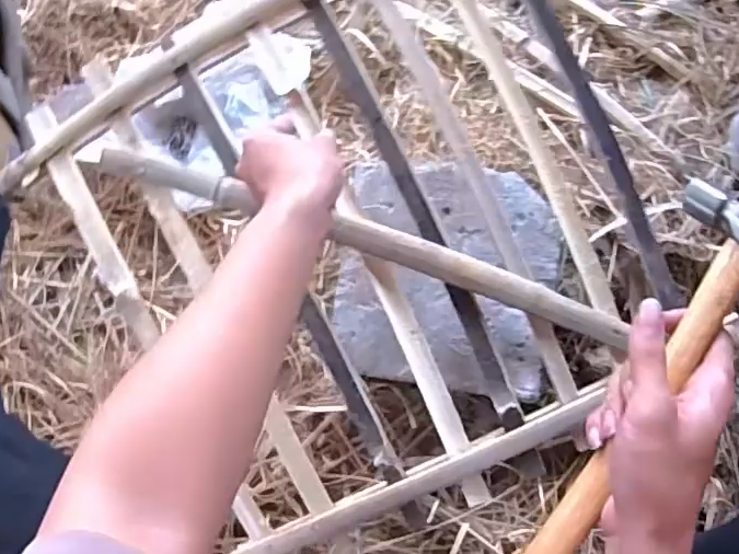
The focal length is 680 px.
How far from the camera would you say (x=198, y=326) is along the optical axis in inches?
13.83

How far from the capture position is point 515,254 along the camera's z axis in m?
0.575

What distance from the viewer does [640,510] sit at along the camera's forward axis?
0.979 ft

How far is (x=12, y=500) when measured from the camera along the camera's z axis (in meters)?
0.377

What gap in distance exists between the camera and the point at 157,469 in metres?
0.290

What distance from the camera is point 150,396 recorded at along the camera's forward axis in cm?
31.1

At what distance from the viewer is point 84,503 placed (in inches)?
10.55
